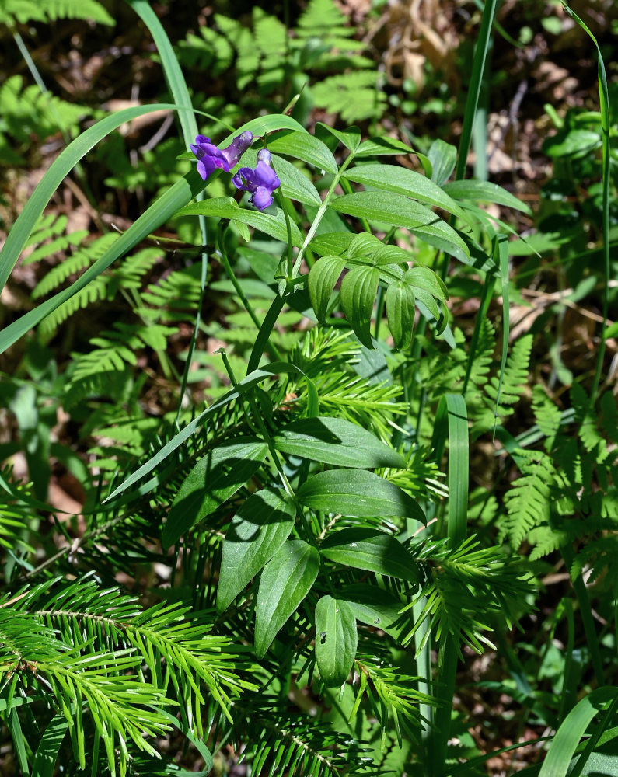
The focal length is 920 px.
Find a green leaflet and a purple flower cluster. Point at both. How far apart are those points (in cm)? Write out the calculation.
Green leaflet: at (403, 217), depth ≈ 38.1 cm
Purple flower cluster: at (245, 175), depth ≈ 37.0 cm
Offset in the image plane ≈ 6.7 cm
Depth offset = 38.1 - 37.0 = 1.1 cm
Total distance = √(offset in the image plane² + depth offset²) = √(6.7² + 1.1²) = 6.8 cm
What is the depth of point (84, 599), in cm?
39.6
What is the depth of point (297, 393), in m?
0.46
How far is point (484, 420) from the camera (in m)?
0.55
